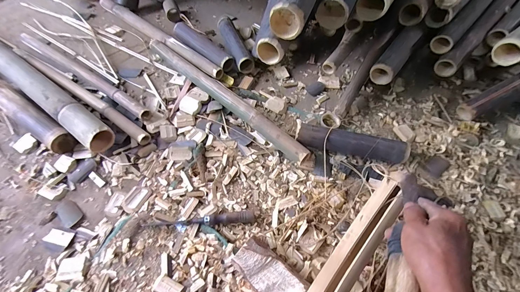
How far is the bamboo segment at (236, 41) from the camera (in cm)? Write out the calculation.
Opposite edges: (220, 17), (250, 72)
True span across the line of sight ≈ 21.3 cm
Span in pixels = √((250 − 220)² + (72 − 17)²) = 63 px
Focal length ≈ 250 px
Distance from the camera = focal length × true span ÷ span in pixels = 250 × 21.3 ÷ 63 = 84.5 cm
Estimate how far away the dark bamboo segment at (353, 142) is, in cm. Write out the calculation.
Opposite edges: (296, 132), (409, 155)
True span across the line of sight ≈ 28.7 cm
Span in pixels = √((409 − 296)² + (155 − 132)²) = 115 px
Distance from the camera = focal length × true span ÷ span in pixels = 250 × 28.7 ÷ 115 = 62.4 cm
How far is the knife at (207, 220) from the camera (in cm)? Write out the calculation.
Opposite edges: (142, 225), (255, 218)
True span across the line of sight ≈ 25.0 cm
Span in pixels = √((255 − 142)² + (225 − 218)²) = 113 px
Distance from the camera = focal length × true span ÷ span in pixels = 250 × 25.0 ÷ 113 = 55.3 cm
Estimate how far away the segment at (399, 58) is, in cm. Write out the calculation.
Opposite edges: (420, 25), (374, 83)
True span across the line of sight ≈ 21.0 cm
Span in pixels = √((420 − 374)² + (83 − 25)²) = 74 px
Distance from the camera = focal length × true span ÷ span in pixels = 250 × 21.0 ÷ 74 = 70.9 cm
